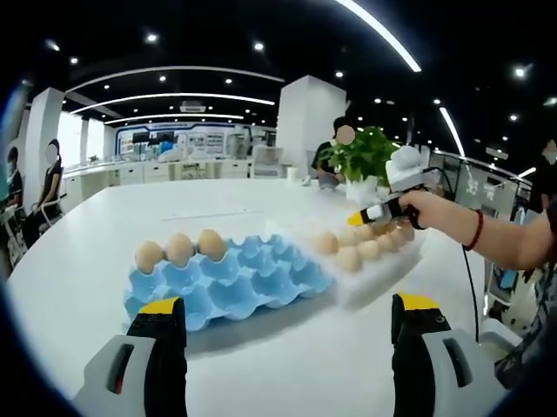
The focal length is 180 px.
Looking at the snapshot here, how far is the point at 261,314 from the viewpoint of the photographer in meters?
0.185

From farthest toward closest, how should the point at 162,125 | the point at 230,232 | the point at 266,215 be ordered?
the point at 162,125
the point at 266,215
the point at 230,232

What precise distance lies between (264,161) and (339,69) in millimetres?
2431

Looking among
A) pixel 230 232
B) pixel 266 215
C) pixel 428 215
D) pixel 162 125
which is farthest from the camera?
pixel 162 125

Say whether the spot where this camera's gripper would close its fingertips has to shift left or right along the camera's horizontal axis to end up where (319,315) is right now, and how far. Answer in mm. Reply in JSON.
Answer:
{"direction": "right", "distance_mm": 43}

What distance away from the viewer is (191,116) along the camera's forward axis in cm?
516.4

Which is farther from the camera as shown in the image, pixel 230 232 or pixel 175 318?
pixel 230 232

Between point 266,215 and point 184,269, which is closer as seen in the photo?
point 184,269

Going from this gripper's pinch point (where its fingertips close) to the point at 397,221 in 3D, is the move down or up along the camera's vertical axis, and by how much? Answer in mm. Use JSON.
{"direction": "up", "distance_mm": 33}

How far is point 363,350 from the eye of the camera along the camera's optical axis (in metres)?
0.137

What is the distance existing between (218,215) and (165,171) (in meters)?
2.293

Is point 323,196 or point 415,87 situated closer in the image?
point 323,196

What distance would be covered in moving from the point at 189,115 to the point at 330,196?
6414 millimetres

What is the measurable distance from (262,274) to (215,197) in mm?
501

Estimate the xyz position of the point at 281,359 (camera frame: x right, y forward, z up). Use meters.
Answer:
(-0.003, 0.131, -0.135)

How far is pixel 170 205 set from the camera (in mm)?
507

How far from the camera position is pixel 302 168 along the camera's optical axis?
330.8 cm

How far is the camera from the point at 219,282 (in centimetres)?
17.9

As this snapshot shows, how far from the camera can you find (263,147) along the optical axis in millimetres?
2862

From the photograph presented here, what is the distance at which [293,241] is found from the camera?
0.300 meters

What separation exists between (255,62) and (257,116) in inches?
123.75

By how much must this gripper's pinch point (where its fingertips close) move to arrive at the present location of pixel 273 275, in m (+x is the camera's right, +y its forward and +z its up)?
(-0.011, 0.090, -0.026)

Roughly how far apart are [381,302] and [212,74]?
186.17 inches

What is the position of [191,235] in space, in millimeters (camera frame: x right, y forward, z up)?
(-193, 343, -47)

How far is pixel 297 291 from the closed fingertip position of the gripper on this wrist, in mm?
74

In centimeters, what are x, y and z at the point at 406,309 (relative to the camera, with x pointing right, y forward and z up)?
(6.5, 7.4, -5.2)

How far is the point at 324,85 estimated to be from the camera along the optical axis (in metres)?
3.092
